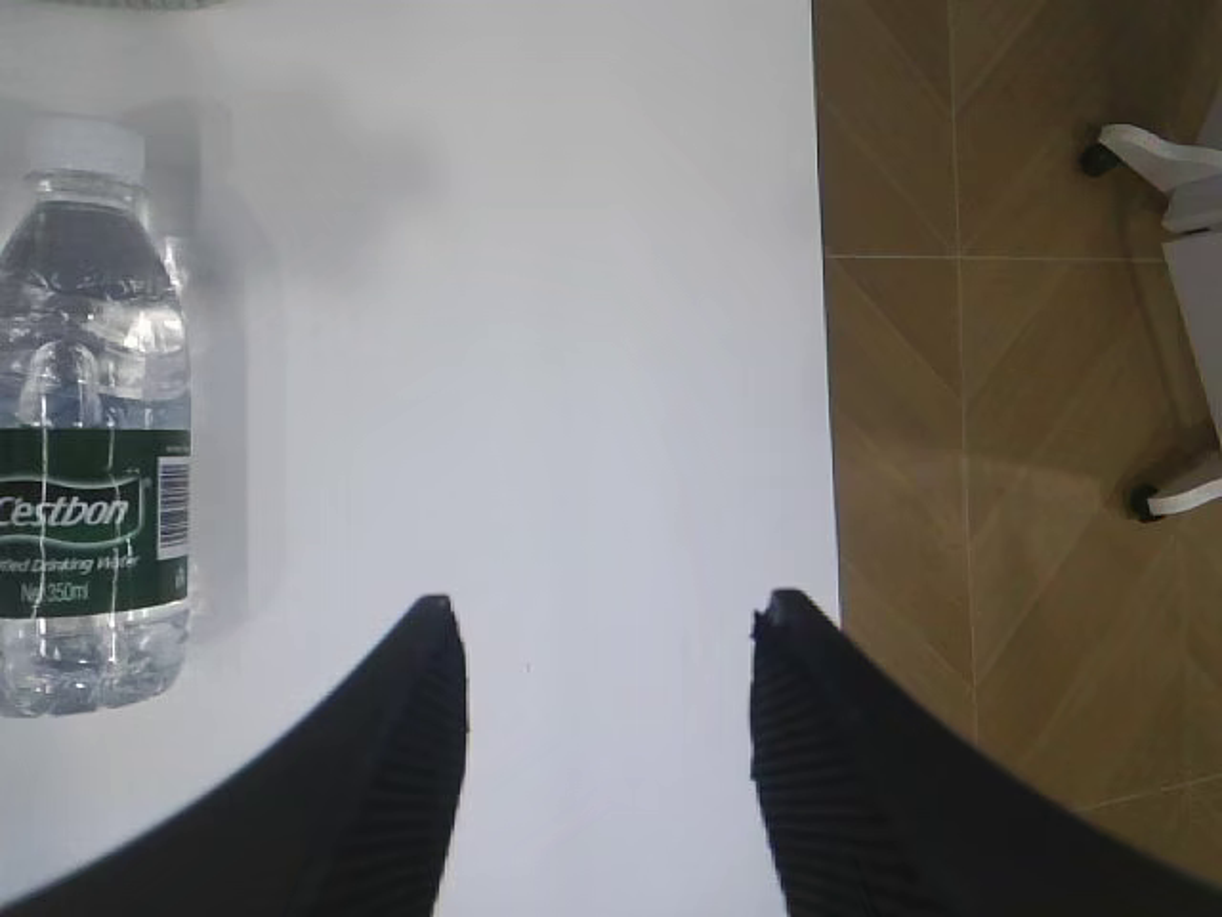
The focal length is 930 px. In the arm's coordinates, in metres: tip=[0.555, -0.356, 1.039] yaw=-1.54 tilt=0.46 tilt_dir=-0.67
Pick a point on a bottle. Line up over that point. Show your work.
Bottle: pixel (96, 367)
Spot straight below the gripper: (392, 441)
Error right in the picture ≈ -0.089 m
Error up in the picture ≈ 0.030 m
Picture right, in the arm's axes = (cos(yaw), sin(yaw)) = (cos(-1.54), sin(-1.54)) = (0.031, -1.000)
Picture up, in the arm's axes = (-sin(yaw), cos(yaw)) = (1.000, 0.031)
Move = error right × picture right + error up × picture up = -0.089 × (0.031, -1.000) + 0.030 × (1.000, 0.031) = (0.027, 0.090) m
Goal = tip + move = (0.555, -0.356) + (0.027, 0.090) = (0.582, -0.266) m
Distance to move = √(0.027² + 0.090²) = 0.094 m
Already lined up (within 0.02 m)? 0.094 ≥ 0.02, so no
